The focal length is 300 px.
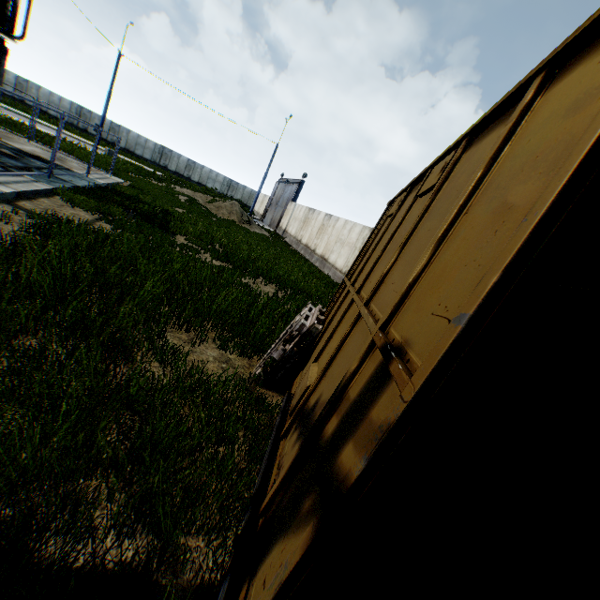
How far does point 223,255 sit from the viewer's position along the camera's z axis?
11094 millimetres

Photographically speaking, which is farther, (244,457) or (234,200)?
(234,200)

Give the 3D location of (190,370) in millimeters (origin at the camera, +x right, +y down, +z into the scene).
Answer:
(-1500, 972, 4121)

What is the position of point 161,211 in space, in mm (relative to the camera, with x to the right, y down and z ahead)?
(-6262, -4012, 13586)

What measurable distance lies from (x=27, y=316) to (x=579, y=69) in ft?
16.3

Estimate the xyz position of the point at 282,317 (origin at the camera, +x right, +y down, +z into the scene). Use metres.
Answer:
(-0.45, 0.45, 7.75)

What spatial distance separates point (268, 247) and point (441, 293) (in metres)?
18.0

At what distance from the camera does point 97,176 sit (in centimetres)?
1509

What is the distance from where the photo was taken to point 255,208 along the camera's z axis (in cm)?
4862

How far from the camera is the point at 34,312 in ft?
11.6

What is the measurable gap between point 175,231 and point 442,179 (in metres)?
11.3

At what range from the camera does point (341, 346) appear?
8.81ft

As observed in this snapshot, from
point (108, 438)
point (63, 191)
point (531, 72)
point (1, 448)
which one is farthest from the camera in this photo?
point (63, 191)

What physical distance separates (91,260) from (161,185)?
17911 mm

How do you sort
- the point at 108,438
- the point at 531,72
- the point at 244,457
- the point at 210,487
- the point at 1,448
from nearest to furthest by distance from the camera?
the point at 531,72, the point at 1,448, the point at 210,487, the point at 108,438, the point at 244,457

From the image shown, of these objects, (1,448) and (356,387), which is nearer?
(356,387)

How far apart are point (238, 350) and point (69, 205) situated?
8075 millimetres

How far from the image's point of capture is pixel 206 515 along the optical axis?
2.39 meters

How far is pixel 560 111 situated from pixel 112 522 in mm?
3434

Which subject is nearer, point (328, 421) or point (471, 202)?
point (471, 202)

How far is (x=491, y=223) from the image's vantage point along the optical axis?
1.24m

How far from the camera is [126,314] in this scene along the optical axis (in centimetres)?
427

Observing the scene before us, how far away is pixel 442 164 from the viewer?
107 inches
